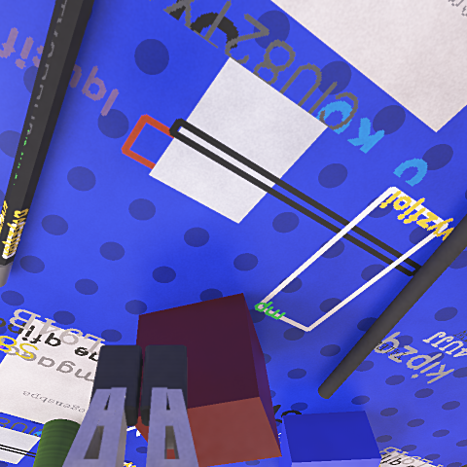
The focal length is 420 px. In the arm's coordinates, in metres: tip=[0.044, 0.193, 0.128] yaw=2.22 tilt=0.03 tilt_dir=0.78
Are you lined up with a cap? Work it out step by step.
Cap: at (55, 443)
Going straight down, the gripper lands at: (154, 228)
Error right in the picture ≈ -0.057 m
Error up in the picture ≈ -0.133 m
Picture right, in the arm's axes = (cos(yaw), sin(yaw)) = (cos(2.22), sin(2.22)) = (-0.605, 0.797)
Picture up, in the arm's axes = (-sin(yaw), cos(yaw)) = (-0.797, -0.605)
Move = error right × picture right + error up × picture up = -0.057 × (-0.605, 0.797) + (-0.133) × (-0.797, -0.605) = (0.140, 0.035) m
Target = tip + move = (0.044, 0.193) + (0.140, 0.035) = (0.184, 0.228) m
Length of the move = √(0.140² + 0.035²) = 0.144 m
Lined up (within 0.02 m)? 0.144 ≥ 0.02, so no
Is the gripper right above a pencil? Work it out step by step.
Pencil: at (37, 131)
Going straight down, the gripper lands at: (154, 228)
Error right in the picture ≈ -0.030 m
Error up in the picture ≈ 0.040 m
Picture right, in the arm's axes = (cos(yaw), sin(yaw)) = (cos(2.22), sin(2.22)) = (-0.605, 0.797)
Picture up, in the arm's axes = (-sin(yaw), cos(yaw)) = (-0.797, -0.605)
Move = error right × picture right + error up × picture up = -0.030 × (-0.605, 0.797) + 0.040 × (-0.797, -0.605) = (-0.014, -0.048) m
Target = tip + move = (0.044, 0.193) + (-0.014, -0.048) = (0.030, 0.145) m
Length of the move = √((-0.014)² + (-0.048)²) = 0.050 m
Lined up (within 0.02 m)? 0.050 ≥ 0.02, so no
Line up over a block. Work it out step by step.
Block: at (218, 379)
Going straight down, the gripper lands at: (154, 228)
Error right in the picture ≈ 0.022 m
Error up in the picture ≈ -0.037 m
Picture right, in the arm's axes = (cos(yaw), sin(yaw)) = (cos(2.22), sin(2.22)) = (-0.605, 0.797)
Picture up, in the arm's axes = (-sin(yaw), cos(yaw)) = (-0.797, -0.605)
Move = error right × picture right + error up × picture up = 0.022 × (-0.605, 0.797) + (-0.037) × (-0.797, -0.605) = (0.016, 0.040) m
Target = tip + move = (0.044, 0.193) + (0.016, 0.040) = (0.060, 0.233) m
Length of the move = √(0.016² + 0.040²) = 0.043 m
Lined up before the move (within 0.02 m)? 0.043 ≥ 0.02, so no
